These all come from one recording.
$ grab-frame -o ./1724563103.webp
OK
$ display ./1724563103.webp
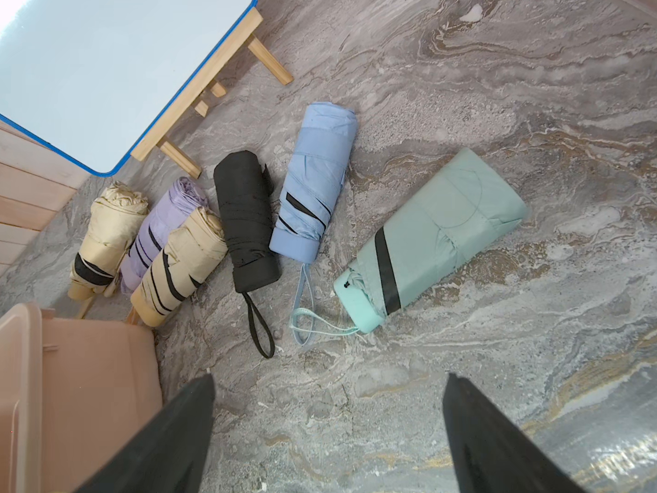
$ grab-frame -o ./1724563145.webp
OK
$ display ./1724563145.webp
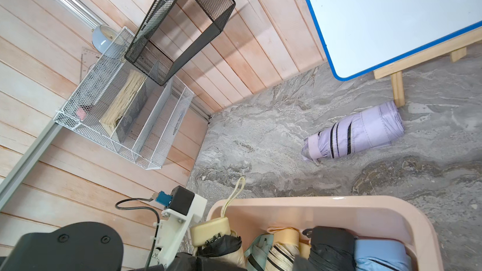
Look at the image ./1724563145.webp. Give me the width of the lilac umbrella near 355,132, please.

In reality, the lilac umbrella near 355,132 is 0.066 m wide.

